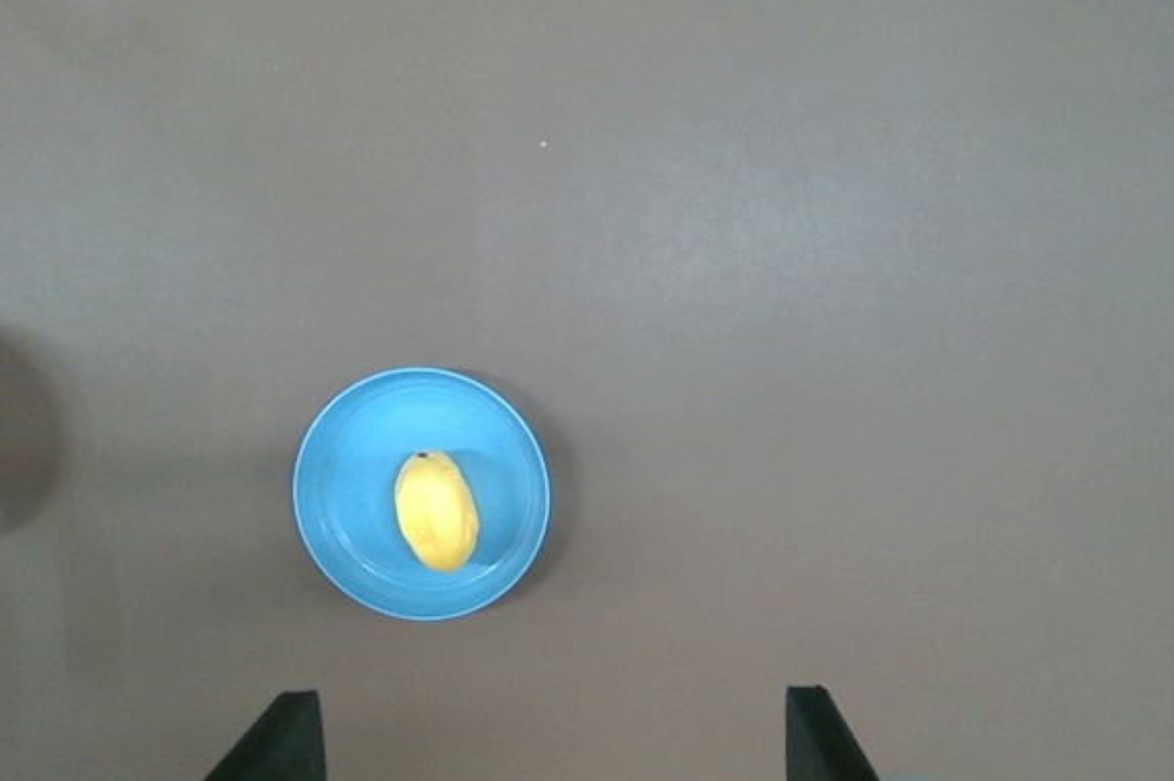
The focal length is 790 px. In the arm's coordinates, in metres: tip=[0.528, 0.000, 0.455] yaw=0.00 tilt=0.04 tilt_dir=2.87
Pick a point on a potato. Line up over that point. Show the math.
Potato: pixel (438, 511)
Going straight down, the gripper lands at: (607, 431)
Offset right in the picture ≈ -0.118 m
Offset up in the picture ≈ -0.048 m
Picture right, in the arm's axes = (cos(yaw), sin(yaw)) = (cos(0.00), sin(0.00)) = (1.000, 0.000)
Picture up, in the arm's axes = (-sin(yaw), cos(yaw)) = (0.000, 1.000)
Move = offset right × picture right + offset up × picture up = -0.118 × (1.000, 0.000) + (-0.048) × (0.000, 1.000) = (-0.118, -0.048) m
Target = tip + move = (0.528, 0.000) + (-0.118, -0.048) = (0.410, -0.048) m
Distance to move = √((-0.118)² + (-0.048)²) = 0.127 m
Lined up already (within 0.02 m)? 0.127 ≥ 0.02, so no
